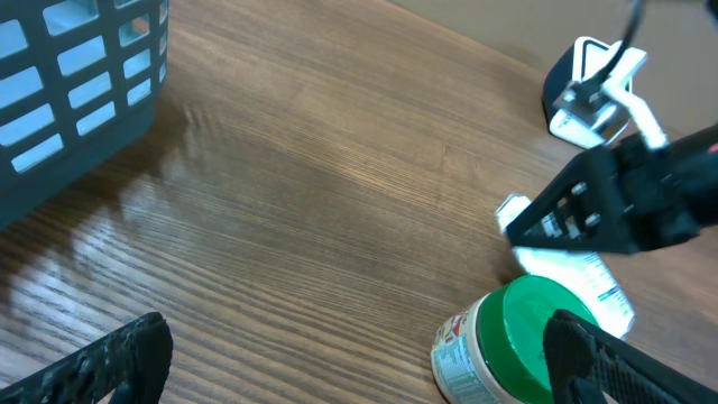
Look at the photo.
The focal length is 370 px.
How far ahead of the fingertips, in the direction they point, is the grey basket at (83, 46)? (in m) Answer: 0.119 m
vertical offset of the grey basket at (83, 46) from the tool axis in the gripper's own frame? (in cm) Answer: 6.3 cm up
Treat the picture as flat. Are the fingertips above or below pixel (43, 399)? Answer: above
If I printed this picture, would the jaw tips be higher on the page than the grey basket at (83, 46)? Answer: no
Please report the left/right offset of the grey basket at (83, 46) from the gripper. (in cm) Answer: 13.3 cm to the left
